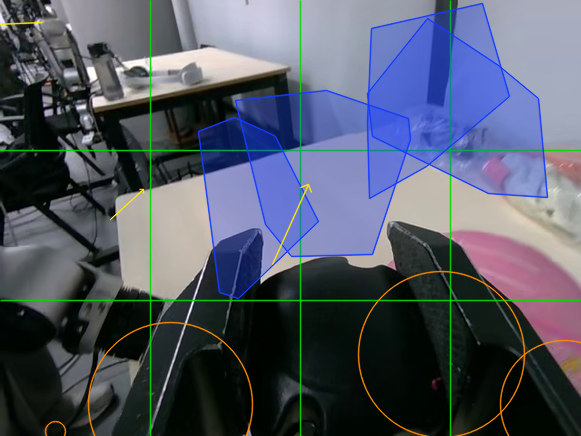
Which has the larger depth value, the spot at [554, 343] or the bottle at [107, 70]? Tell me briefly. Farther: the bottle at [107, 70]
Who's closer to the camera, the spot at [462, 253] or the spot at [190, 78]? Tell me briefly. The spot at [462, 253], by the look of it.
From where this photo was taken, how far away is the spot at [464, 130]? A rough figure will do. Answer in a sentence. The depth is 28 in.
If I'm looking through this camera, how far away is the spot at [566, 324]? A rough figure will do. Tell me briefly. 9 in from the camera.
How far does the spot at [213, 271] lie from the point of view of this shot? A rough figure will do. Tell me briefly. Depth: 3 in.
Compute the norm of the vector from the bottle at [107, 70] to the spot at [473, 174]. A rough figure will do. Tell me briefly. ~53 in
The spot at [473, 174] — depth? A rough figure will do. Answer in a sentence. The spot at [473, 174] sits about 27 in away.
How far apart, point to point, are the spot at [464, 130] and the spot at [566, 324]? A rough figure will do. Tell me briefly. Looks like 22 in.
